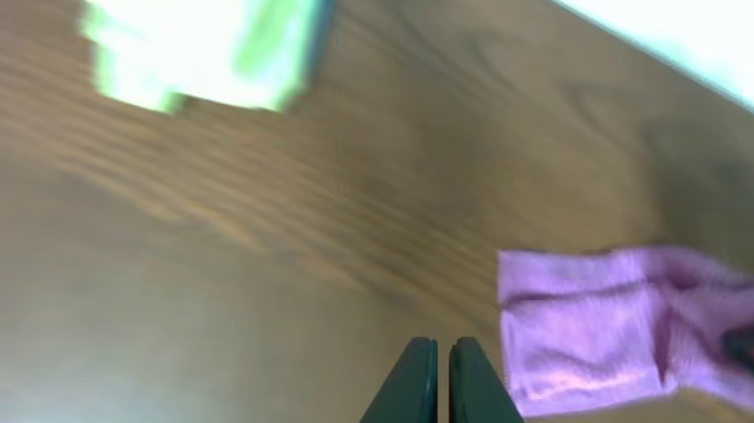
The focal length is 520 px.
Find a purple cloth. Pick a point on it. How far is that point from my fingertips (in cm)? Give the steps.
Where the fingertips would meet: at (435, 363), depth ~ 9.5 cm
Purple cloth: at (615, 320), depth ~ 44.7 cm
Ahead = object depth - fingertip depth = 44.7 - 9.5 = 35.2 cm
Right of the fingertips ~ 15.2 cm
Down from the fingertips ~ 8.8 cm
Distance = sqrt(ahead**2 + right**2 + down**2) = sqrt(35.2**2 + 15.2**2 + 8.8**2) = 39.3 cm
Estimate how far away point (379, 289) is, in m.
0.385
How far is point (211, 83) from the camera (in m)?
0.350
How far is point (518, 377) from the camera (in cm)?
40.3
